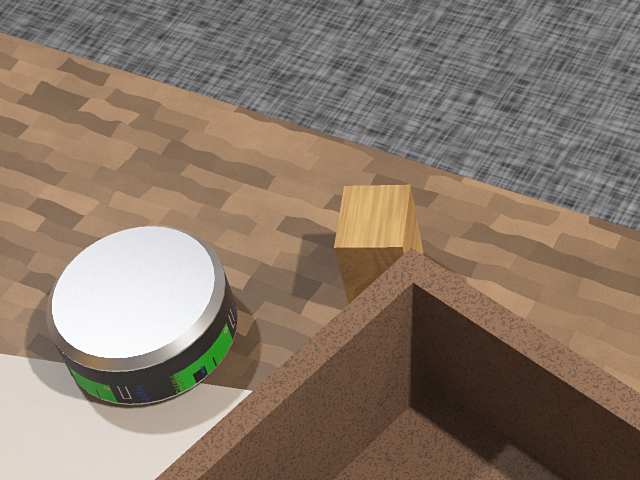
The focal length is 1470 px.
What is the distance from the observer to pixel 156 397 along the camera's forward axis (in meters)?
0.667

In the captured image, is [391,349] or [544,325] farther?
[544,325]

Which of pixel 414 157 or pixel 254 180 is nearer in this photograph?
pixel 254 180

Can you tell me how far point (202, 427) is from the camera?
661mm

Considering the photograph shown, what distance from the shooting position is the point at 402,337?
2.010 feet

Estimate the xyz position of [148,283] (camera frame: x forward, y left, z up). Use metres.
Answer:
(0.676, 0.079, -0.020)

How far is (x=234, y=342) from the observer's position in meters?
0.690

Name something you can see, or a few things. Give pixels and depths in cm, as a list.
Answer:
- block [374,233]: 65.5 cm

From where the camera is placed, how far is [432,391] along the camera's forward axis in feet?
2.127

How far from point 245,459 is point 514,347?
113 mm

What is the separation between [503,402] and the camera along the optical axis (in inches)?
23.93

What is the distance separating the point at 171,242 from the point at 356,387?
134mm

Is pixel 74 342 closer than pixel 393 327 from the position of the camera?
No

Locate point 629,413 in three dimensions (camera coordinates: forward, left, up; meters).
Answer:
(0.539, -0.114, -0.064)

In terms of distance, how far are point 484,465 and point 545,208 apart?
5.83 inches

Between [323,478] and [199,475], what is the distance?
82 millimetres

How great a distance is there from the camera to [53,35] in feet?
6.591

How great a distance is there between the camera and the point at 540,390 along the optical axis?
0.574 meters
